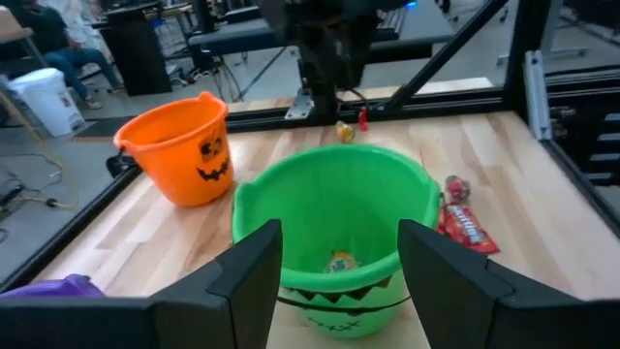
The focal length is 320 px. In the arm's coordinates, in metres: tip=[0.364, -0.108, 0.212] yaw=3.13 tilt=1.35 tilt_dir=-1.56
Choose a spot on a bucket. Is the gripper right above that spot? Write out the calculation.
Bucket: at (339, 192)
Where the gripper would land: below the image
Gap right in the image ≈ 0.003 m
Gap up in the image ≈ 0.197 m
Image right, in the arm's axes = (cos(yaw), sin(yaw)) = (cos(3.13), sin(3.13)) = (-1.000, 0.012)
Image up, in the arm's axes = (-sin(yaw), cos(yaw)) = (-0.012, -1.000)
Move = gap right × image right + gap up × image up = 0.003 × (-1.000, 0.012) + 0.197 × (-0.012, -1.000) = (-0.005, -0.197) m
Goal = tip + move = (0.364, -0.108) + (-0.005, -0.197) = (0.359, -0.305) m
Length of the move = √((-0.005)² + (-0.197)²) = 0.197 m
Lined up (within 0.02 m)? 0.197 ≥ 0.02, so no
